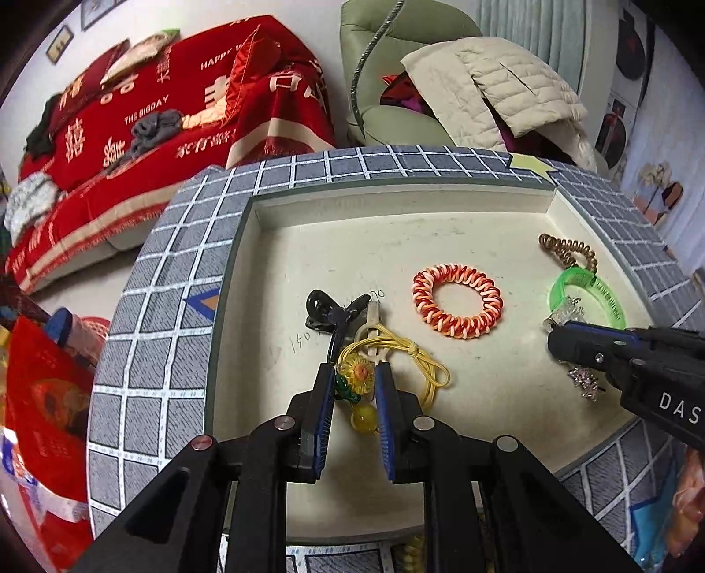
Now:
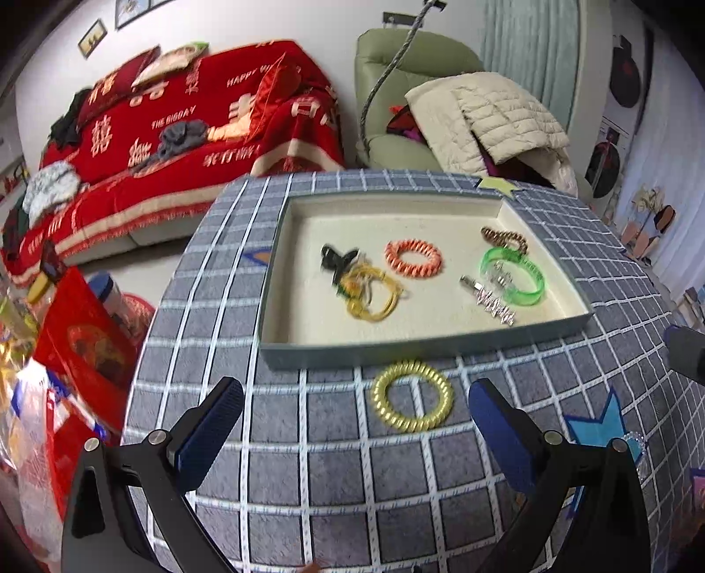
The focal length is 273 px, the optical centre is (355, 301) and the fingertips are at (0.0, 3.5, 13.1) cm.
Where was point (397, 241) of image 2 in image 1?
[431, 270]
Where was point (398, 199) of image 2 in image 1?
[417, 190]
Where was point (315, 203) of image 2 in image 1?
[293, 203]
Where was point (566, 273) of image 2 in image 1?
[640, 294]
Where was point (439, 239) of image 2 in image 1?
[485, 254]
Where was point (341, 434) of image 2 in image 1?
out of view
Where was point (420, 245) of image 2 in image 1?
[466, 275]
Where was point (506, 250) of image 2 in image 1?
[577, 270]
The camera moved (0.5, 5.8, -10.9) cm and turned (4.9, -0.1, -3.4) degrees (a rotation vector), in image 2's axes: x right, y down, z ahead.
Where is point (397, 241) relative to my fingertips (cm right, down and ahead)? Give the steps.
Same point in image 1: (431, 270)
Lens distortion: small
With the camera's turn undone = (431, 270) rotated by (-4.9, 0.1, 3.4) degrees = (432, 298)
Parallax in y = 298 - 241 = 57 px
Pixels from centre = 298 - 301 = -3 px
Depth = (focal length * move down - pixels from centre * move ahead) / parallax = (273 * 5.8 - (-3) * (-10.9)) / 57 = (1583.4 - 32.7) / 57 = 1550.7 / 57 = 27.2 cm
Right of the camera ~ 4.3 cm
Down from the camera ~ -6.1 cm
From the fingertips = (right, down, depth) - fingertips = (4.3, -6.1, 27.2) - (0.0, 3.5, 13.1) = (4.3, -9.6, 14.1) cm
Between the fingers? no
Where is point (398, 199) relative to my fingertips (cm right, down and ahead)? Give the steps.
Same point in image 1: (417, 190)
Lens distortion: too large to triangulate
Estimated depth ~ 31.6 cm
Right of the camera ~ 5.2 cm
Down from the camera ~ -12.5 cm
From the fingertips = (right, down, depth) - fingertips = (5.2, -12.5, 31.6) - (0.0, 3.5, 13.1) = (5.2, -16.0, 18.5) cm
Between the fingers? no
